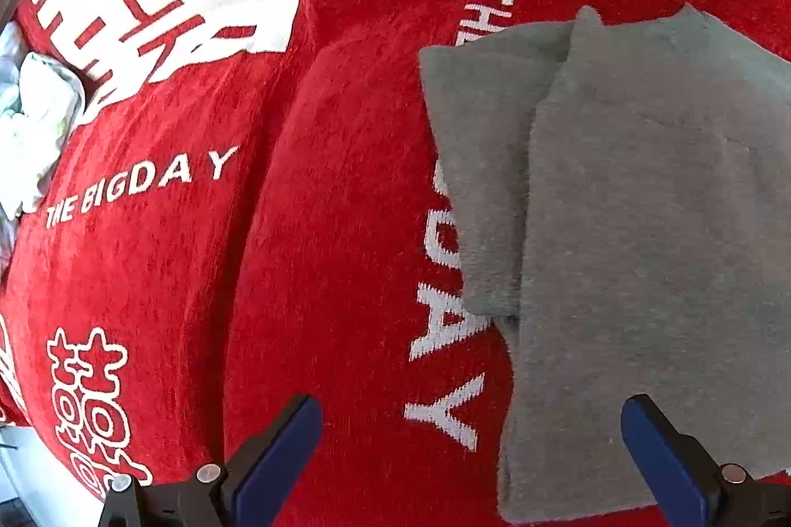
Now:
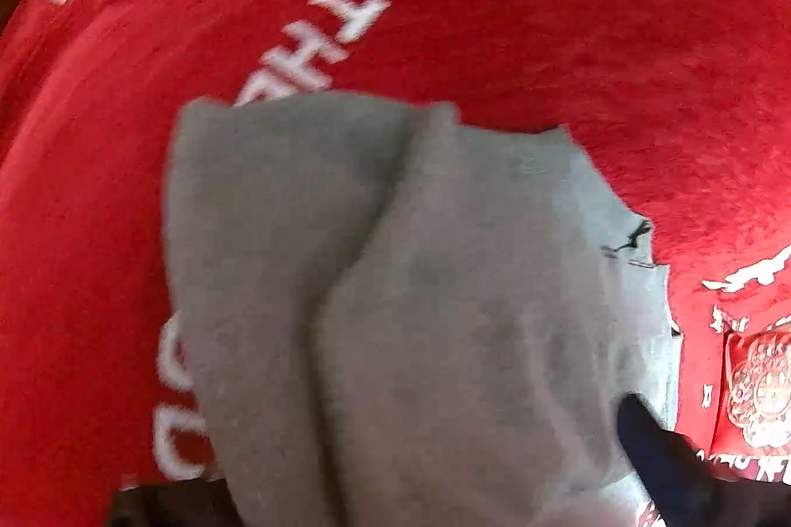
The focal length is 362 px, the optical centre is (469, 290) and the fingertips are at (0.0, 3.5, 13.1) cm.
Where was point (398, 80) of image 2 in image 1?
[553, 12]
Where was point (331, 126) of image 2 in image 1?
[517, 40]
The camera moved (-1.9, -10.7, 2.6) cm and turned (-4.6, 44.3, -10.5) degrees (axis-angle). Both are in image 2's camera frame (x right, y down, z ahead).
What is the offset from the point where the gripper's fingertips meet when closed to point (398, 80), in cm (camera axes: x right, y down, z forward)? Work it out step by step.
In image 1: (553, 12)
Lens distortion: too large to triangulate
Estimated depth ≈ 14.6 cm
Right of the camera ≈ -3.3 cm
Down from the camera ≈ -9.8 cm
From the fingertips = (right, down, depth) − fingertips = (-3.3, -9.8, 14.6) − (0.0, 3.5, 13.1) = (-3.3, -13.3, 1.5) cm
Would the fingertips close on that exact spot? no
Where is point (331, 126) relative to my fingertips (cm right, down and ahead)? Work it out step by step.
In image 1: (517, 40)
Lens distortion: too large to triangulate
Estimated depth ≈ 12.6 cm
Right of the camera ≈ -5.5 cm
Down from the camera ≈ -6.6 cm
From the fingertips = (right, down, depth) − fingertips = (-5.5, -6.6, 12.6) − (0.0, 3.5, 13.1) = (-5.5, -10.1, -0.5) cm
Would the fingertips close on that exact spot? no
